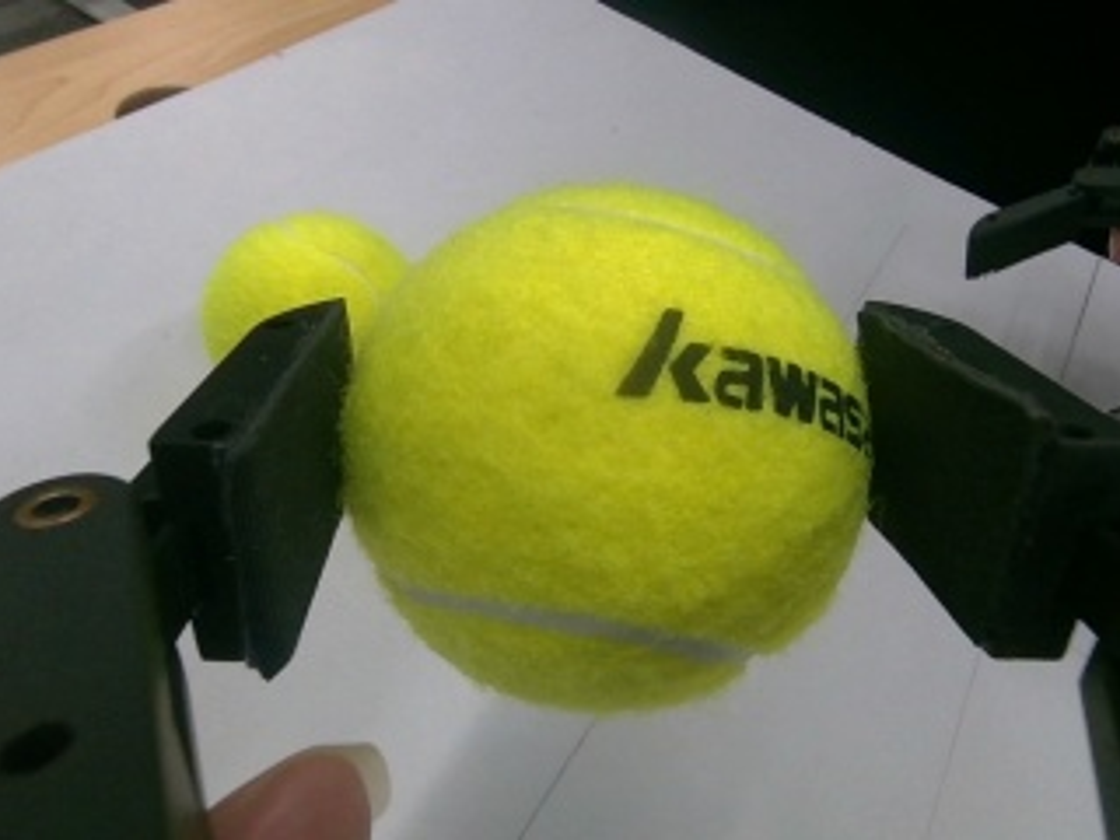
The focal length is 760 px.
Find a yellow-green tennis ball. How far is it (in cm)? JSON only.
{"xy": [607, 439], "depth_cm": 6.3}
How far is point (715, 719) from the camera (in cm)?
21.7
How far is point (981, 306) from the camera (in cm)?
36.1
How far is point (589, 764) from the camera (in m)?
0.202
